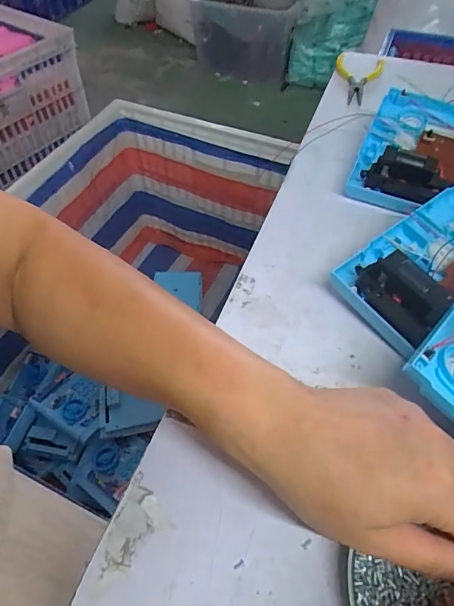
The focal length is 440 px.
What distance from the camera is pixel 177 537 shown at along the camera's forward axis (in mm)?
269

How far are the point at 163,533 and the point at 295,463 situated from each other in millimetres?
113

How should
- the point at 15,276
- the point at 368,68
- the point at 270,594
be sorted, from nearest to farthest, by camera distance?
the point at 270,594
the point at 15,276
the point at 368,68

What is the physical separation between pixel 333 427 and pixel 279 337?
0.132 m

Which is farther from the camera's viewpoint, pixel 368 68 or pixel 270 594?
pixel 368 68

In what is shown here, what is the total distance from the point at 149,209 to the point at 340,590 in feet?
3.820

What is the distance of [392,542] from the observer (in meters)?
0.211

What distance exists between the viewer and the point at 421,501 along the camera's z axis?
198 millimetres

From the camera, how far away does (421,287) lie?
1.039 ft

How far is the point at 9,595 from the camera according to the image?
0.323 m

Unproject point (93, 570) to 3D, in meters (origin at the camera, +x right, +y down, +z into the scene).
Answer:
(-0.079, 0.158, 0.258)

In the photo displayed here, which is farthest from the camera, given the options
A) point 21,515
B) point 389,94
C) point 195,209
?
point 195,209

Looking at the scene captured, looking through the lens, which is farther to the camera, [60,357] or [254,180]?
[254,180]

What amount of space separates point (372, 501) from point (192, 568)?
124 millimetres

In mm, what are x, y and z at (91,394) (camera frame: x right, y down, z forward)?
(-282, 191, 913)

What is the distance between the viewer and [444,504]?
0.198 metres

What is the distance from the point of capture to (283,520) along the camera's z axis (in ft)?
0.901

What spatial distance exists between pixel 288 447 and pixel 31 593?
257 millimetres

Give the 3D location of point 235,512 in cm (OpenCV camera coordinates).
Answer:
(0.5, 13.3, 27.8)

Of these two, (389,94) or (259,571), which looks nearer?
(259,571)

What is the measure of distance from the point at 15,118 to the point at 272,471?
1.491m

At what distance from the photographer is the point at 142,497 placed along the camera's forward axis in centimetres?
28.0

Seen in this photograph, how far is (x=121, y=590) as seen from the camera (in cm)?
25.3
